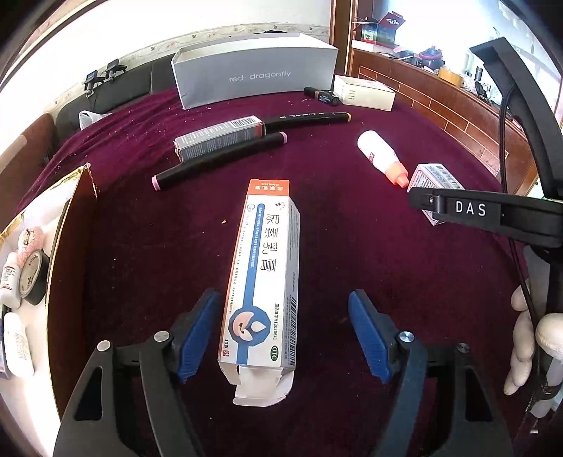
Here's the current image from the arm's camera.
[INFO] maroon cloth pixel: (158, 246)
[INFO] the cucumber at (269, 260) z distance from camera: not in frame
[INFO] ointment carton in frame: yes
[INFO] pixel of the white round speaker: not found
